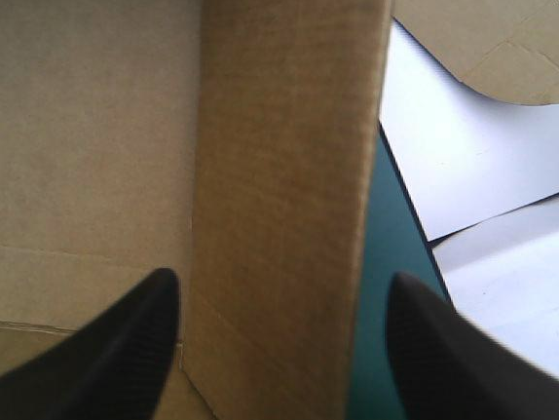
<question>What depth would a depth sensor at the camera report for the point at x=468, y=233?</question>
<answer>329 mm.</answer>
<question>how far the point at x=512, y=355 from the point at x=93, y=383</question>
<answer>69 mm.</answer>
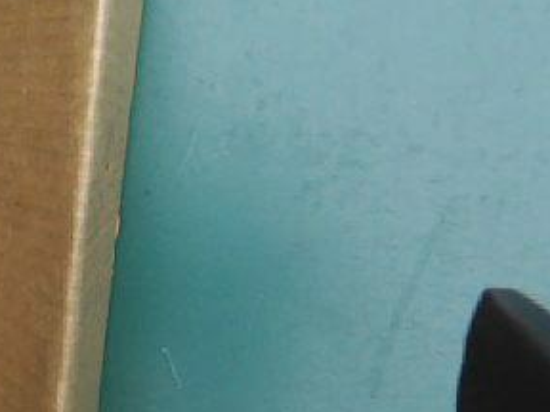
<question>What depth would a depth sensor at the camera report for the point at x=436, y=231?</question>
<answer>315 mm.</answer>
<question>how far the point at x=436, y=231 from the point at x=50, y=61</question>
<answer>145 mm.</answer>
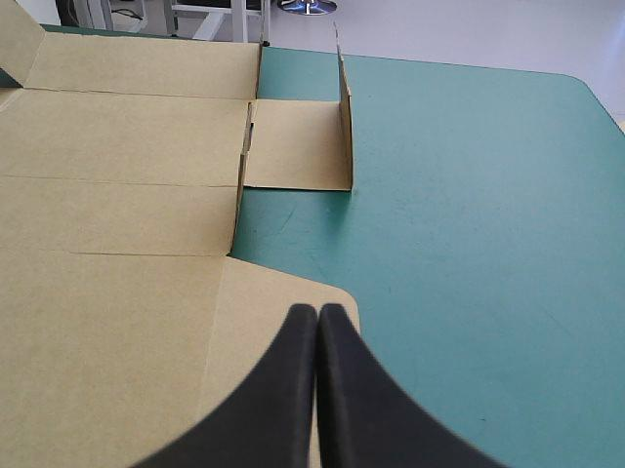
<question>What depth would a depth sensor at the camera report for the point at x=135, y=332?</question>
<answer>316 mm.</answer>
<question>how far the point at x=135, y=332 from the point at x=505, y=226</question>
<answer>315 mm.</answer>
